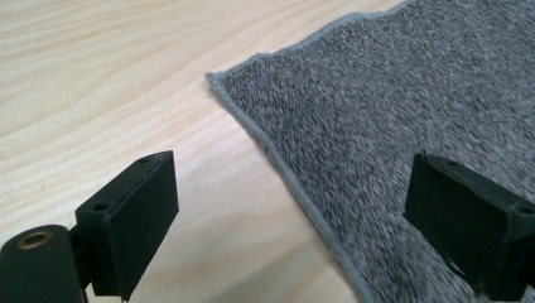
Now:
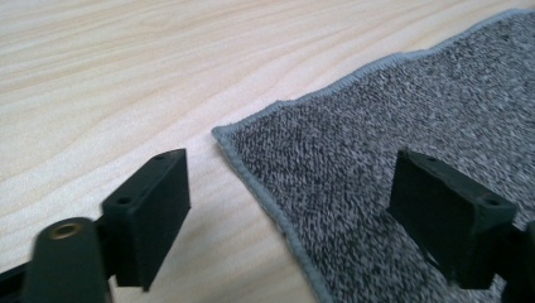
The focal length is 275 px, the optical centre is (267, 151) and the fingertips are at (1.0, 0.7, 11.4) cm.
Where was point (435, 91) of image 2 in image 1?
[390, 43]
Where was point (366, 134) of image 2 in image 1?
[331, 75]
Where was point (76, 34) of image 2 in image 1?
[84, 7]
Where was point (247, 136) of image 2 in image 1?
[234, 80]
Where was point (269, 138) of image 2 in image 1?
[252, 81]
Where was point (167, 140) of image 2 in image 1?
[169, 87]
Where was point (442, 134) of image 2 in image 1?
[394, 75]
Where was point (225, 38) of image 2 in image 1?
[212, 7]
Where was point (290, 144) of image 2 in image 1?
[268, 83]
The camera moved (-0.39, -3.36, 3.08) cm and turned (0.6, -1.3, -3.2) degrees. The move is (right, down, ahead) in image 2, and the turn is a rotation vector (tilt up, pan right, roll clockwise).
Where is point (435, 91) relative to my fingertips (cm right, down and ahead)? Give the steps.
Match in image 1: (390, 43)
Lens distortion: small
Corrected for the turn = (390, 43) rotated by (-0.6, 1.3, 3.2) degrees = (403, 52)
Shift in y = 52 - 91 = -39 px
Pixels from centre = 52 - 151 = -99 px
Depth = (focal length * move down - pixels from centre * move ahead) / shift = (275 * (-3.36) - (-99) * 3.08) / (-39) = (-924 - (-304.92)) / (-39) = -619.08 / (-39) = 15.9 cm
Right of the camera = (x - centre x) * depth / focal length = (435 - 267) * 15.9 / 275 = 9.7 cm
Down from the camera = (y - centre y) * depth / focal length = (91 - 151) * 15.9 / 275 = -3.5 cm
Offset = (right, down, depth) - fingertips = (9.7, -3.5, 15.9) - (1.0, 0.7, 11.4) = (8.7, -4.2, 4.5) cm
Is that point where the fingertips would close? no
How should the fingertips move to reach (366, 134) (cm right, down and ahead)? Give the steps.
Match in image 1: (331, 75)
Lens distortion: small
Corrected for the turn = (331, 75) rotated by (-0.6, 1.3, 3.2) degrees = (342, 82)
Shift in y = 82 - 134 = -52 px
Pixels from centre = 82 - 151 = -69 px
Depth = (focal length * move down - pixels from centre * move ahead) / shift = (275 * (-3.36) - (-69) * 3.08) / (-52) = (-924 - (-212.52)) / (-52) = -711.48 / (-52) = 13.7 cm
Right of the camera = (x - centre x) * depth / focal length = (366 - 267) * 13.7 / 275 = 4.9 cm
Down from the camera = (y - centre y) * depth / focal length = (134 - 151) * 13.7 / 275 = -0.8 cm
Offset = (right, down, depth) - fingertips = (4.9, -0.8, 13.7) - (1.0, 0.7, 11.4) = (3.9, -1.5, 2.3) cm
Is that point where the fingertips would close? no
